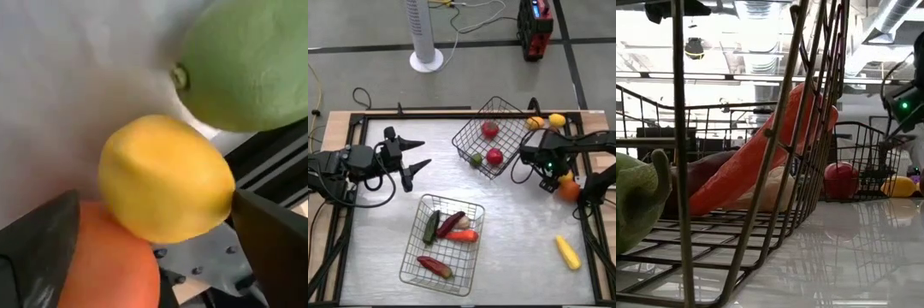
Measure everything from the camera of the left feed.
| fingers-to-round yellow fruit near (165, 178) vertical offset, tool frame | 0.6 inches up |
